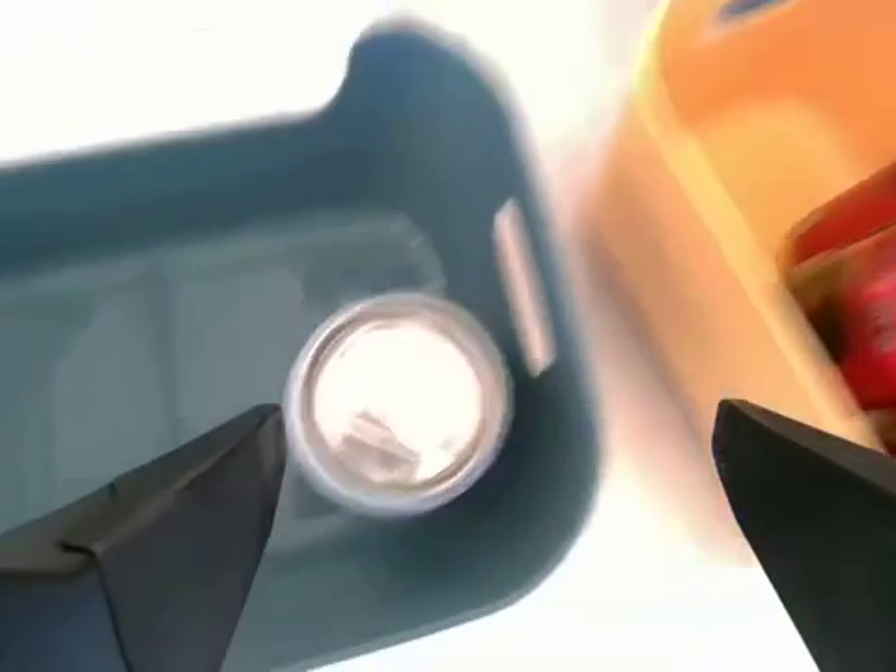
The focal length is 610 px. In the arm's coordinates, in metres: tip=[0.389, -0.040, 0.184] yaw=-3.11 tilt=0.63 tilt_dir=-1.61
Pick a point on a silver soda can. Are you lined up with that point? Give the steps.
Silver soda can: pixel (398, 392)
Spot straight below the gripper: (474, 458)
Gap right in the image ≈ -0.021 m
Gap up in the image ≈ 0.017 m
Image right, in the arm's axes = (cos(yaw), sin(yaw)) = (cos(-3.11), sin(-3.11)) = (-1.000, -0.032)
Image up, in the arm's axes = (-sin(yaw), cos(yaw)) = (0.032, -1.000)
Move = gap right × image right + gap up × image up = -0.021 × (-1.000, -0.032) + 0.017 × (0.032, -1.000) = (0.022, -0.016) m
Target = tip + move = (0.389, -0.040) + (0.022, -0.016) = (0.411, -0.056) m
Distance to move = √(0.022² + (-0.016)²) = 0.027 m
Lined up (within 0.02 m)? 0.027 ≥ 0.02, so no
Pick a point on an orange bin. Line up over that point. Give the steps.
Orange bin: pixel (792, 94)
Spot straight below the gripper: (474, 458)
Gap right in the image ≈ 0.182 m
Gap up in the image ≈ 0.199 m
Image right, in the arm's axes = (cos(yaw), sin(yaw)) = (cos(-3.11), sin(-3.11)) = (-1.000, -0.032)
Image up, in the arm's axes = (-sin(yaw), cos(yaw)) = (0.032, -1.000)
Move = gap right × image right + gap up × image up = 0.182 × (-1.000, -0.032) + 0.199 × (0.032, -1.000) = (-0.176, -0.205) m
Target = tip + move = (0.389, -0.040) + (-0.176, -0.205) = (0.213, -0.245) m
Distance to move = √((-0.176)² + (-0.205)²) = 0.270 m
Lined up to begin with (within 0.02 m)? 0.270 ≥ 0.02, so no
